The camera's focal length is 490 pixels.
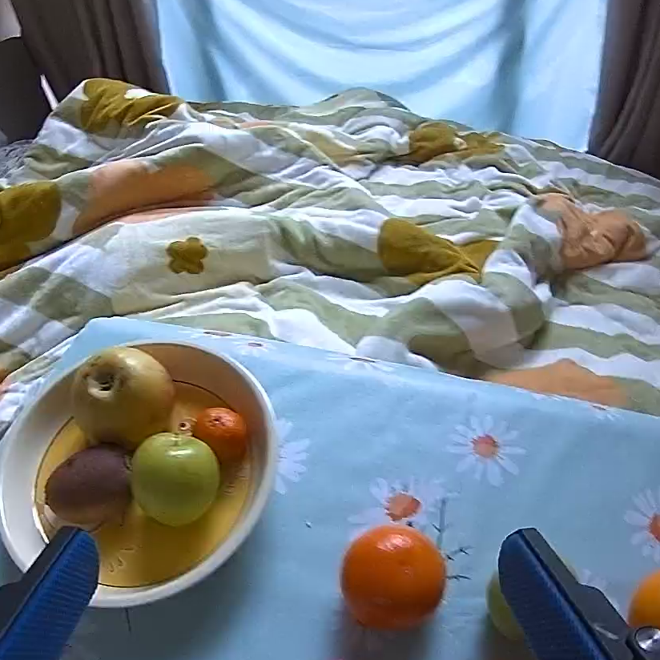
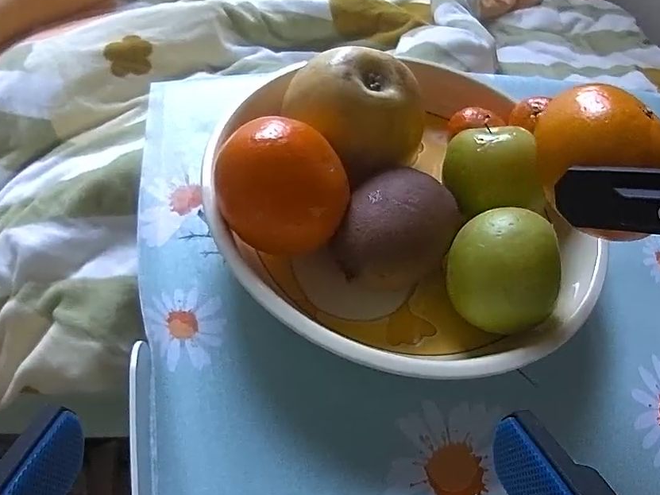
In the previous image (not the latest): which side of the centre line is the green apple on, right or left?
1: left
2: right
1: left

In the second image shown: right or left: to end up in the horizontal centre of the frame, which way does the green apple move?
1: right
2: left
2: left

